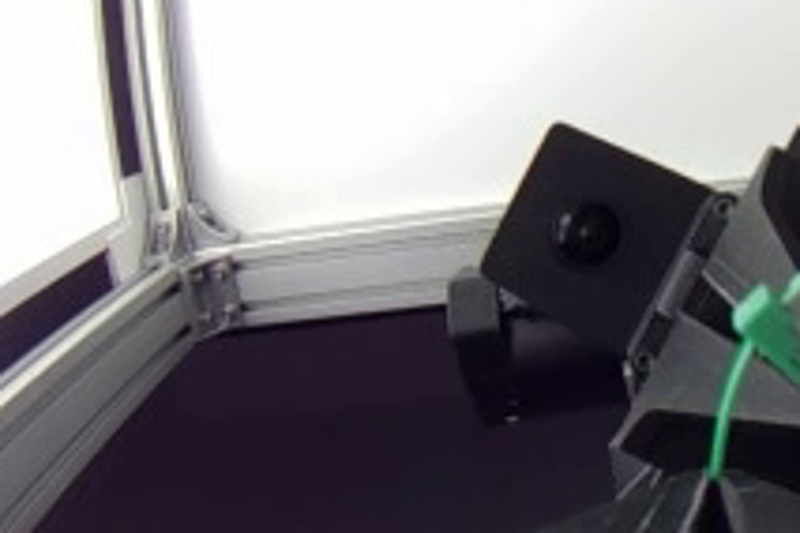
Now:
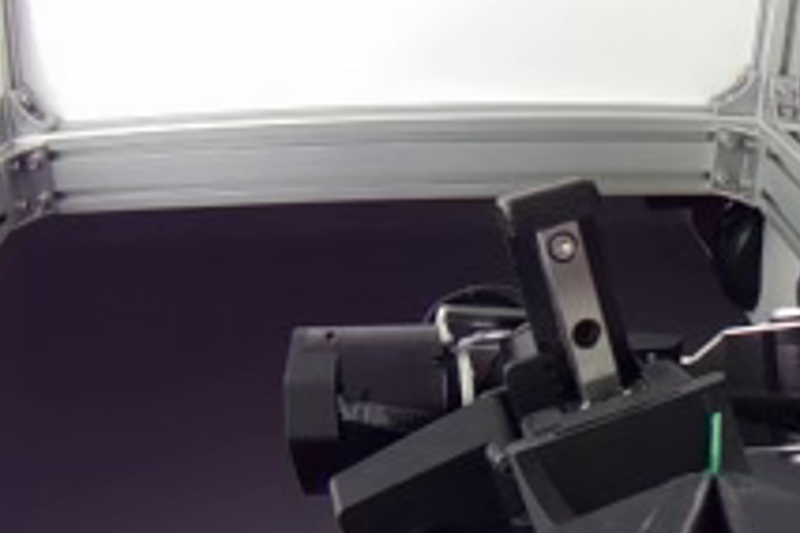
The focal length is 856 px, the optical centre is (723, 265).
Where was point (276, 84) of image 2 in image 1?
[467, 182]
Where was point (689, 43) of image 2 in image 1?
out of view
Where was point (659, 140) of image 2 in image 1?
out of view
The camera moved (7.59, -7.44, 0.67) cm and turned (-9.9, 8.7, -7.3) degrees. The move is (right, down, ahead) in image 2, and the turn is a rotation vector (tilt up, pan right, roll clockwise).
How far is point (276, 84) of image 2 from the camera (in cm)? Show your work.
In image 1: (467, 182)
Lens distortion: too large to triangulate
Estimated depth ≈ 67.8 cm
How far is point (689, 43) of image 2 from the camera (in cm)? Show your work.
In image 1: out of view, so can't triangulate
Estimated depth ≈ 78.4 cm
